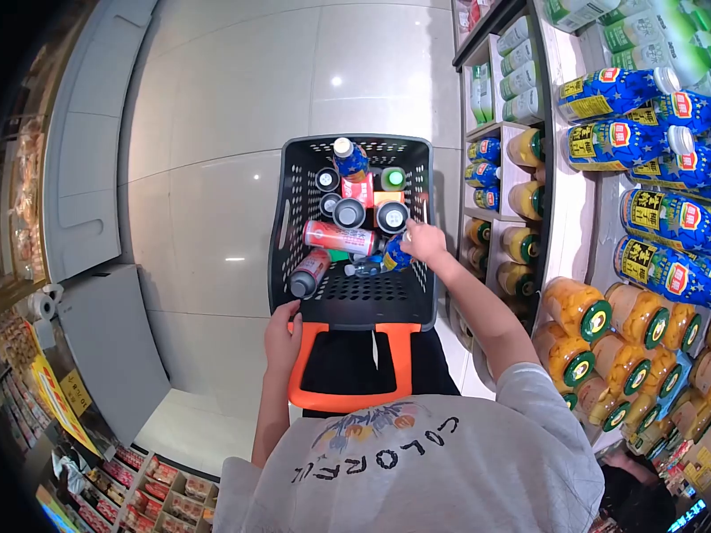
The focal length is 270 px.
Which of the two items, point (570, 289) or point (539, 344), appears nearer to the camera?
point (570, 289)

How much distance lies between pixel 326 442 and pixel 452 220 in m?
1.08

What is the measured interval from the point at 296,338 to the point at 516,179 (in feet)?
2.32

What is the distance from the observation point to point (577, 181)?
0.41 meters

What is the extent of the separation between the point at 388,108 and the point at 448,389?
1.09 m

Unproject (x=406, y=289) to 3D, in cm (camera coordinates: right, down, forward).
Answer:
(14.2, 6.4, 75.0)

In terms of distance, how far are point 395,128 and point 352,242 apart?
60.0 cm

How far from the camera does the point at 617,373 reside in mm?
296

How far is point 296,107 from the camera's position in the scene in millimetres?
1082

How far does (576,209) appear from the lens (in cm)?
42.1

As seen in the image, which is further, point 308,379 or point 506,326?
point 308,379

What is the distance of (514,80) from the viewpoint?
53.1 cm

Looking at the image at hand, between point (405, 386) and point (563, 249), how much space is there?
426 mm

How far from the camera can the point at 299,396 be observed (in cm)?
41.9

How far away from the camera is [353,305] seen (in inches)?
26.88

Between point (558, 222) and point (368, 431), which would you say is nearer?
point (368, 431)

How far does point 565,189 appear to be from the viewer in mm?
412

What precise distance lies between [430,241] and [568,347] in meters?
0.35

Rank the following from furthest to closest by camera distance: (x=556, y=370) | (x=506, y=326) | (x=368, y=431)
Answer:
(x=556, y=370), (x=506, y=326), (x=368, y=431)

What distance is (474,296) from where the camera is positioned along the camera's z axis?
39.6 cm

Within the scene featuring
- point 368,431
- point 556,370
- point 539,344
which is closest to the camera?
point 368,431

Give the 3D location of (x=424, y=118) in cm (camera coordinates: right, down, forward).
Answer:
(28.1, -65.5, 103.9)

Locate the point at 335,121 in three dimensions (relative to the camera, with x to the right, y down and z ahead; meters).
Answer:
(-0.105, -0.630, 1.068)
